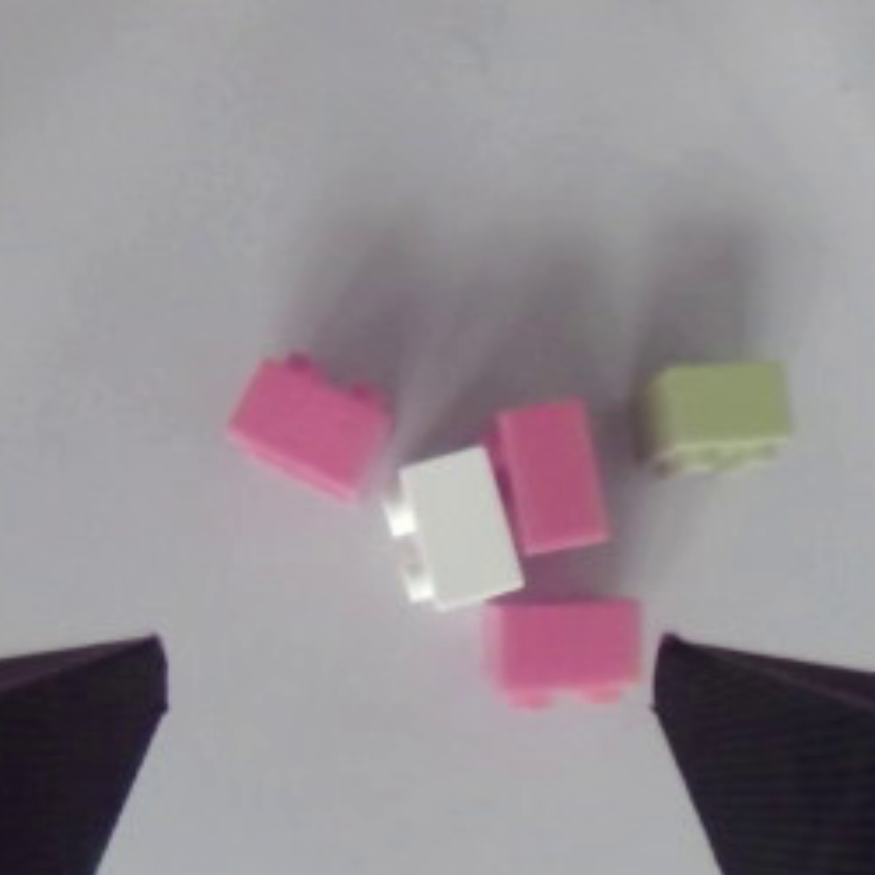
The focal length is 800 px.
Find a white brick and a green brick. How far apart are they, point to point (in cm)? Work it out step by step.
White brick: at (460, 523), depth ≈ 17.0 cm
Green brick: at (719, 411), depth ≈ 17.6 cm
Gap across the image ≈ 6.6 cm
Depth gap = 17.6 − 17.0 = 0.6 cm
Distance = √(gap across the image² + depth gap²) = √(6.6² + 0.6²) = 6.6 cm
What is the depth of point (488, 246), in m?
0.214
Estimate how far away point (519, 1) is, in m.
0.229
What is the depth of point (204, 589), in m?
0.196
